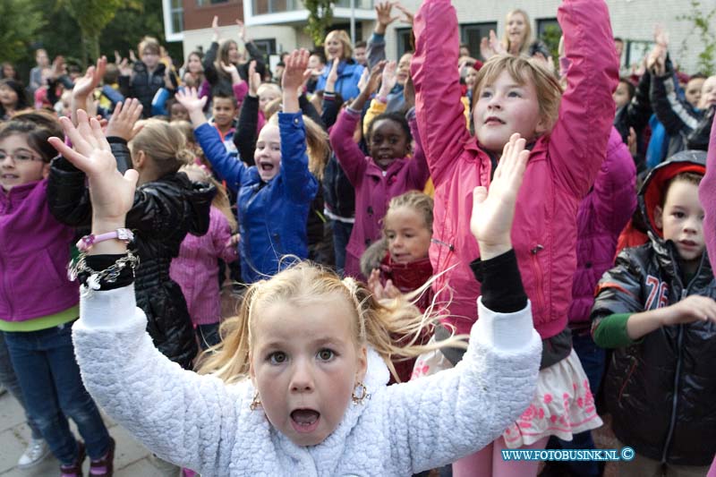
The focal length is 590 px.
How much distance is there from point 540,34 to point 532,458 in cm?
1738

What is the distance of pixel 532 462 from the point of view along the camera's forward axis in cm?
199

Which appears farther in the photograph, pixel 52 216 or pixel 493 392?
pixel 52 216

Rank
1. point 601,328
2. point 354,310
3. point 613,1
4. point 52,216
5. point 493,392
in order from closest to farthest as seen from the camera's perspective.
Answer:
point 493,392, point 354,310, point 601,328, point 52,216, point 613,1

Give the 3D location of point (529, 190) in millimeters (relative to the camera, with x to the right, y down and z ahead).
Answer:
(562, -159, 1923)

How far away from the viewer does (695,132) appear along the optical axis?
365cm

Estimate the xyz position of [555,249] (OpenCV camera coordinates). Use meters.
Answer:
(0.65, 0.04, 1.92)

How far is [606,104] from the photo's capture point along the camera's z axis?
1923 millimetres

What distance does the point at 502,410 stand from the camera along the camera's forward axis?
1256mm

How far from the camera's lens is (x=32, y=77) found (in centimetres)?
1406

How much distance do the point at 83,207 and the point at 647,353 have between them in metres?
2.25

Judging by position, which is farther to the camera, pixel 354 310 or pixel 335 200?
pixel 335 200

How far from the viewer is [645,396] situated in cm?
215

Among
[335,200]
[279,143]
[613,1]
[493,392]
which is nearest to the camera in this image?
[493,392]

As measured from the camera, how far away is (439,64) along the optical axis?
2.11m

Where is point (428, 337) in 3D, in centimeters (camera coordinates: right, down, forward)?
(29, 41, 241)

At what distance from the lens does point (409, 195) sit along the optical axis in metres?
2.98

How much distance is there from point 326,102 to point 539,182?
351 centimetres

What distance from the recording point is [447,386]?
136 centimetres

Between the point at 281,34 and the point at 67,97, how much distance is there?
2183 cm

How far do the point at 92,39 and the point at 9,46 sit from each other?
11.3 feet

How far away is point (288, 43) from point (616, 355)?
1065 inches
